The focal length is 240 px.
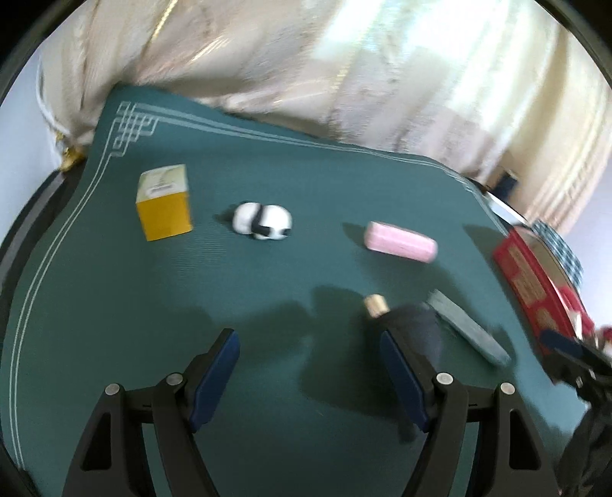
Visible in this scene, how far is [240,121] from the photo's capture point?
32.9cm

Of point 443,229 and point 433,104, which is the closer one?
point 443,229

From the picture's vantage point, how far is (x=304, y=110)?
0.32 m

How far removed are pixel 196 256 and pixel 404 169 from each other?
39.5cm

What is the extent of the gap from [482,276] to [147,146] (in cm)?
50.0

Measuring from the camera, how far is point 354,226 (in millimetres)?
242

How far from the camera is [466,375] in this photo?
6.02 inches

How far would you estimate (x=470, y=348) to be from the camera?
17.1cm

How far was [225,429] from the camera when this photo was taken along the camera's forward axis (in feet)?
0.34

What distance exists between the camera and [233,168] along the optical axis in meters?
0.27

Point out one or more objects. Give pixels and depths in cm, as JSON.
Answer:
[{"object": "green mat", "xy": [115, 306], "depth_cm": 13.0}]

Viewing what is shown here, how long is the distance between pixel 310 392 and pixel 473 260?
270 mm

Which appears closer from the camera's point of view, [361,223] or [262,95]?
[361,223]

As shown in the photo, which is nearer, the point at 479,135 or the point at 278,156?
the point at 278,156

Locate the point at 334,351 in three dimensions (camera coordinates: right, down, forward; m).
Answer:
(0.018, 0.056, 0.151)

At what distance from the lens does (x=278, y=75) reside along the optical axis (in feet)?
0.87

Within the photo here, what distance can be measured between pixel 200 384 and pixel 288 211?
193 millimetres

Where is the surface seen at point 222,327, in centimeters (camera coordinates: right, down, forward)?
(-5.7, 3.9, 14.5)
